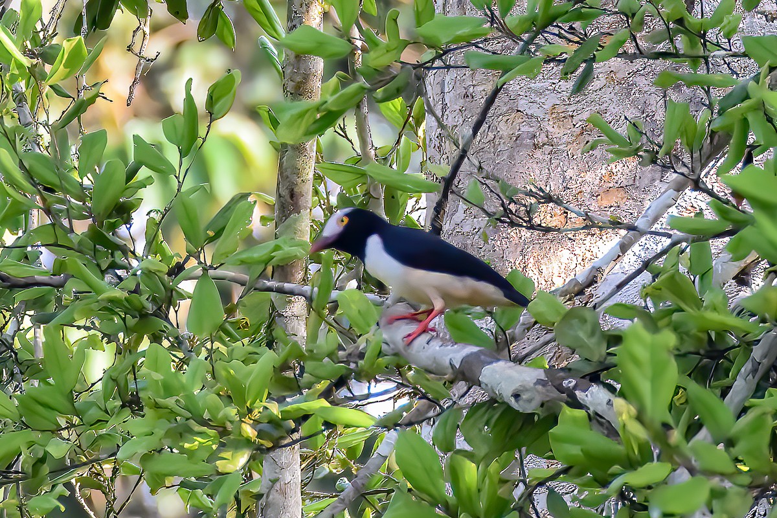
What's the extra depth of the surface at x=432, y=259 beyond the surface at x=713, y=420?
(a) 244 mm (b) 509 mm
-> b
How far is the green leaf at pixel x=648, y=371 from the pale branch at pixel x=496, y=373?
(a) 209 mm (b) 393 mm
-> a
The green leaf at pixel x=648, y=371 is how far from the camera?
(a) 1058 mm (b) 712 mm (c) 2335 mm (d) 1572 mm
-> b
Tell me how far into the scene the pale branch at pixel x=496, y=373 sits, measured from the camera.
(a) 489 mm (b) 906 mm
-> b
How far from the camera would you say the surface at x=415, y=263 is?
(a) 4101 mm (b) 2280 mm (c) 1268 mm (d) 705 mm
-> c
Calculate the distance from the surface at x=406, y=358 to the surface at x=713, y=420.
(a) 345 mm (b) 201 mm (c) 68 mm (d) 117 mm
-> a
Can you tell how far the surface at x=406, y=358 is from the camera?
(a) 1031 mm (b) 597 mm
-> a
